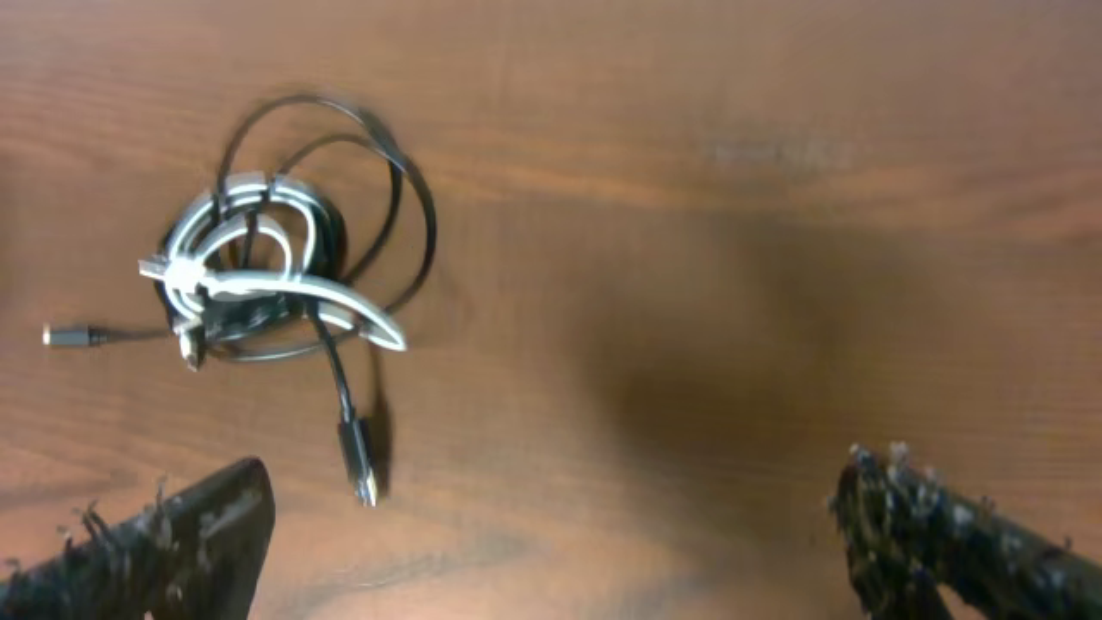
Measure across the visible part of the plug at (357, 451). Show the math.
Physical size ≈ 4.1 cm
Endpoints: (350, 415), (368, 505)
Size in pixels = √((368 − 350)² + (505 − 415)²) = 92 px
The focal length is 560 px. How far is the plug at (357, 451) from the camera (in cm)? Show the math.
Distance = focal length × physical size ÷ size in pixels = 560 × 4.1 ÷ 92 = 25.0 cm
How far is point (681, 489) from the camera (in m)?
0.248
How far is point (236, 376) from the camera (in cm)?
28.8
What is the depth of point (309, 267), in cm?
29.4
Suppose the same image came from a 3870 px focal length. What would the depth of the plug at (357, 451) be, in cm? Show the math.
Distance = focal length × physical size ÷ size in pixels = 3870 × 4.1 ÷ 92 = 172.5 cm
